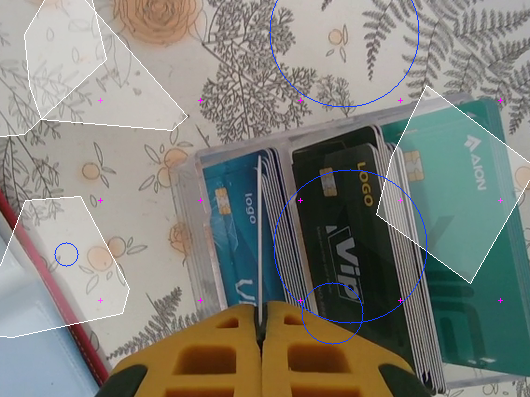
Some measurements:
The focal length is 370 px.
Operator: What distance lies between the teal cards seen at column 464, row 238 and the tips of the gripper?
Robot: approximately 8.0 cm
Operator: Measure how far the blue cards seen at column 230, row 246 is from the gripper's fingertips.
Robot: approximately 5.9 cm
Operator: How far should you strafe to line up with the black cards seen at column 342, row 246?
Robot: 3.2 cm to the right
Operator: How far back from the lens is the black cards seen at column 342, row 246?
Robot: approximately 14.2 cm
